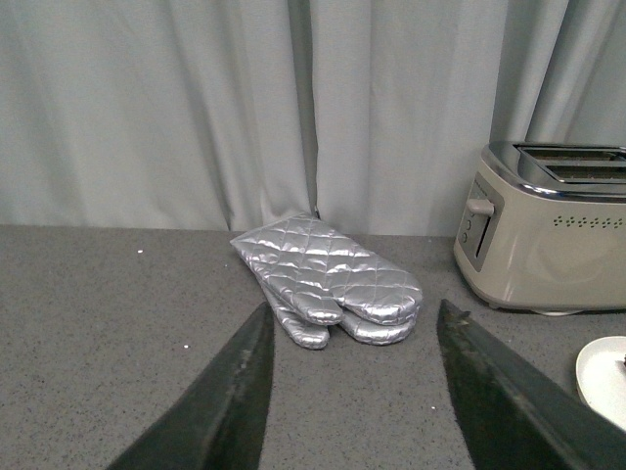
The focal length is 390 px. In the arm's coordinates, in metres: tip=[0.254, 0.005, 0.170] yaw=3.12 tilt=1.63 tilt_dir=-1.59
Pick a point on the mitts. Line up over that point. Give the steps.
Mitts: at (328, 278)
Going straight down, the gripper lands: below the picture
Gap right in the picture ≈ 0.018 m
Gap up in the picture ≈ 0.367 m
Picture right, in the arm's axes = (cos(yaw), sin(yaw)) = (cos(3.12), sin(3.12)) = (-1.000, 0.022)
Picture up, in the arm's axes = (-sin(yaw), cos(yaw)) = (-0.022, -1.000)
Move = gap right * picture right + gap up * picture up = 0.018 * (-1.000, 0.022) + 0.367 * (-0.022, -1.000) = (-0.026, -0.367) m
Target = tip + move = (0.254, 0.005) + (-0.026, -0.367) = (0.228, -0.362) m
Length of the move = sqrt((-0.026)^2 + (-0.367)^2) = 0.368 m
Lined up already (within 0.02 m)? 0.368 >= 0.02, so no
